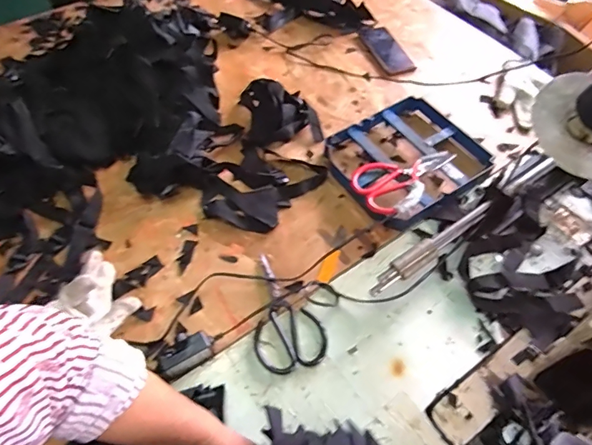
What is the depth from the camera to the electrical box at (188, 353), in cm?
58.5
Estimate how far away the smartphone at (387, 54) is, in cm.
99.5
